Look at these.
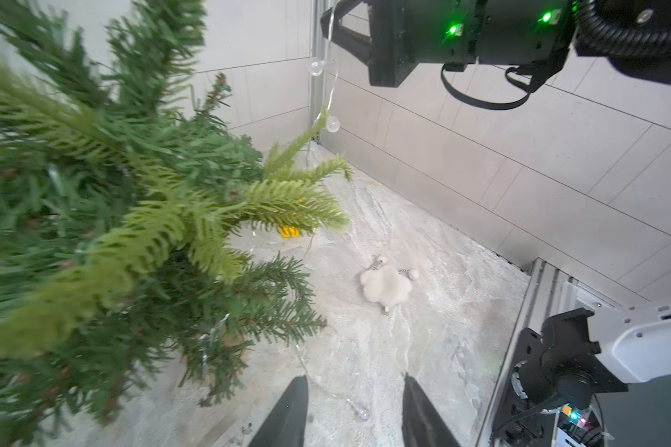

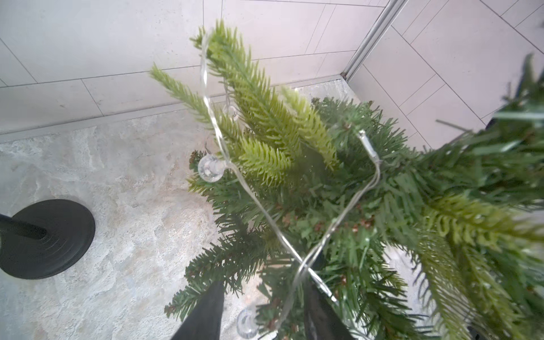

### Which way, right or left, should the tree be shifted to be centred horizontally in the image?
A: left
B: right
A

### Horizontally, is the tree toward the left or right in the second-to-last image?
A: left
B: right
A

